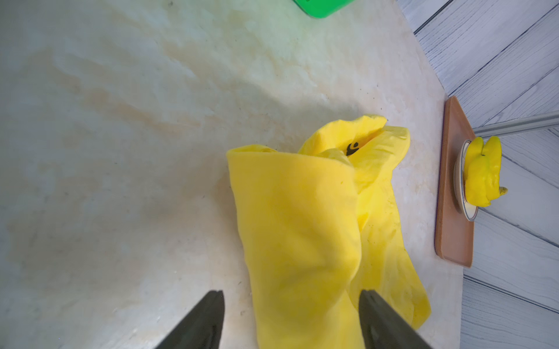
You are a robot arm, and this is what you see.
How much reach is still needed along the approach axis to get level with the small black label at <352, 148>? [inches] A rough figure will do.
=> Roughly 6 in.
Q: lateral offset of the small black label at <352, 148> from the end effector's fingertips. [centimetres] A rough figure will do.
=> 8 cm right.
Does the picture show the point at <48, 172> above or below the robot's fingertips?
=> Above.
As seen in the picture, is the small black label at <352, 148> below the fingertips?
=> No.
